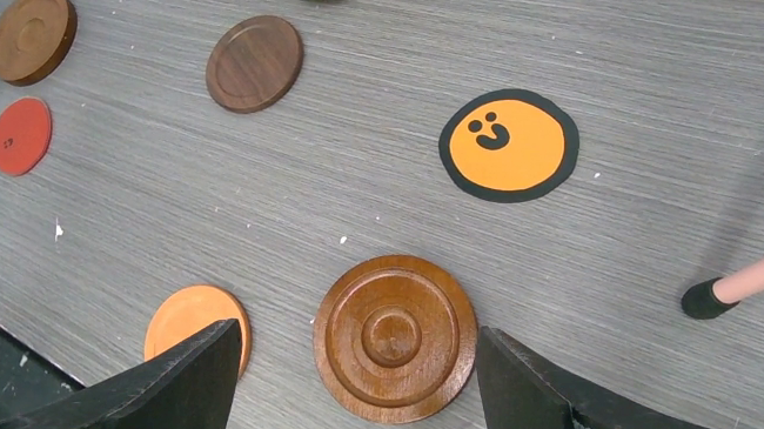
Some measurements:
* **the smiley coaster located at (511,134) physical width:** 9 cm
* **which farther the rimmed brown coaster located at (396,327) vs the ringed wooden coaster located at (33,33):** The ringed wooden coaster
* **depth order the smiley coaster located at (511,134) vs the orange disc located at (22,127) - farther:** The orange disc
